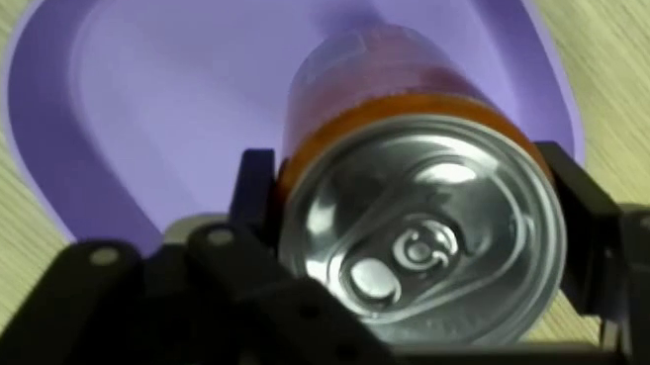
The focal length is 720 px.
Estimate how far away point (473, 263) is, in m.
0.14
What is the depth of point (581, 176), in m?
0.15
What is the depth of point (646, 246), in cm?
11.4
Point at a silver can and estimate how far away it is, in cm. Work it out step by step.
Pixel: (424, 218)
Opposite edges: (328, 148), (542, 312)
Span in pixels = sqrt((542 - 328)**2 + (312 - 148)**2) = 270 px
Real span ~ 5.3 cm
Depth = focal length * real span / span in pixels = 720 * 5.3 / 270 = 14.1 cm
